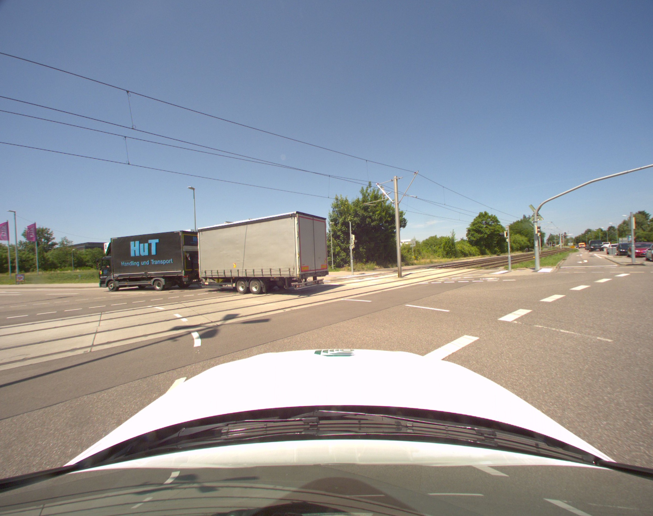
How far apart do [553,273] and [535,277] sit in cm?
233

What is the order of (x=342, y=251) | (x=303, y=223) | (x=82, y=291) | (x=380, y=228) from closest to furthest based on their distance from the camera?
1. (x=303, y=223)
2. (x=82, y=291)
3. (x=342, y=251)
4. (x=380, y=228)

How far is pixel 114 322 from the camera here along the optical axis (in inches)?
296

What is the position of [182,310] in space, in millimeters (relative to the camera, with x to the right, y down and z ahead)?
(-5446, 1951, 8938)

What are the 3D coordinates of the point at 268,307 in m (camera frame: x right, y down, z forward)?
(-2.21, 1.80, 8.68)

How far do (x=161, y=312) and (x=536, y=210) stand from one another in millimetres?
23235

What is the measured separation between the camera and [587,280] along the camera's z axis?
10.5 metres

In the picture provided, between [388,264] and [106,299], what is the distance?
28532mm

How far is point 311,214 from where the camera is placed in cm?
1125

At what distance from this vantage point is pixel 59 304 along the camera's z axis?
38.5 feet

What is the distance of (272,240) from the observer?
37.7 feet

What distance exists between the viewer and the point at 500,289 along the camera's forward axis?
958 centimetres

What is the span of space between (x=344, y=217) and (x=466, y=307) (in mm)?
22681

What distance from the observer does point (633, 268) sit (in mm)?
14186

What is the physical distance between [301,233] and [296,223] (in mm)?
502

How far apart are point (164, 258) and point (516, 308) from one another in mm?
18037

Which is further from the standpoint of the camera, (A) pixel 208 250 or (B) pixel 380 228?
(B) pixel 380 228

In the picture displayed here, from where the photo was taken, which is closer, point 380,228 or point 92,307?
point 92,307

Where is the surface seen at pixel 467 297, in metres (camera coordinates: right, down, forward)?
(4.54, 1.36, 8.12)

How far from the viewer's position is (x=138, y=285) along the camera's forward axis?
1693 centimetres

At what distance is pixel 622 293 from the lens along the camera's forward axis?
7360 millimetres

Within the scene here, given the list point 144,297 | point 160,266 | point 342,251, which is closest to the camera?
point 144,297
